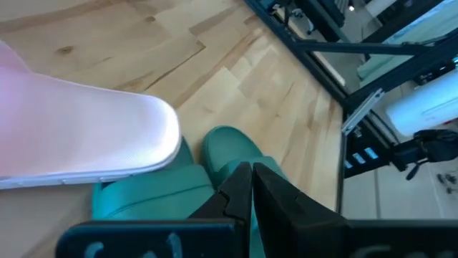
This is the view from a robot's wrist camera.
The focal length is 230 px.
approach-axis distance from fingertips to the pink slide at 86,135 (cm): 7.9
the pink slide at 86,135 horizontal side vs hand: left
